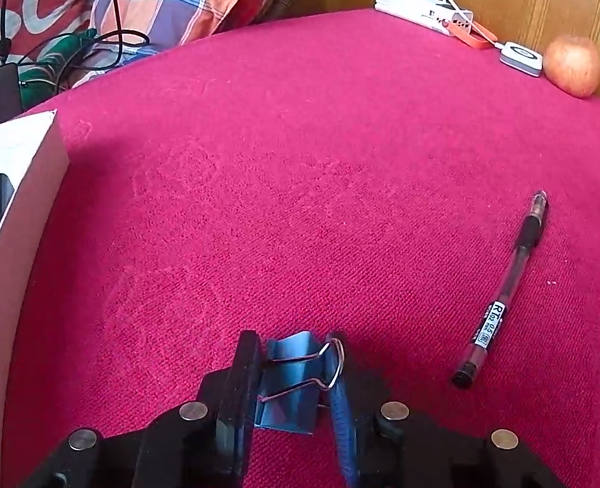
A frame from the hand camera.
Q1. Next, the distance between the point at column 438, row 125 and the point at column 152, row 332.
A) 23.4 centimetres B) 69.4 centimetres C) 33.7 centimetres D) 48.3 centimetres
A1. A) 23.4 centimetres

Q2. is the camera less than 7 centimetres away from the point at column 359, row 375
A) No B) Yes
A2. A) No

Q3. How far into the scene is the point at column 375, row 392, counting from the camera?
A) 17.2 centimetres B) 8.8 centimetres
A3. B) 8.8 centimetres

Q4. What's the distance to the point at column 152, row 332 from the camera position?
A) 35.1 centimetres B) 8.3 centimetres C) 13.4 centimetres D) 21.7 centimetres
A4. C) 13.4 centimetres

Q5. Please report the distance between the lens and the point at column 516, row 73.
A) 80.1 centimetres B) 36.7 centimetres C) 175.0 centimetres
A5. B) 36.7 centimetres

Q6. the point at column 438, row 125 further than 12 centimetres from cam
A) No B) Yes
A6. B) Yes

Q7. what is distance of the point at column 25, row 235 to the camera
A) 7.0 centimetres B) 14.0 centimetres
A7. B) 14.0 centimetres

Q8. Check whether the distance from the camera to the point at column 435, row 389 is below 20 centimetres.
A) Yes B) No
A8. A) Yes

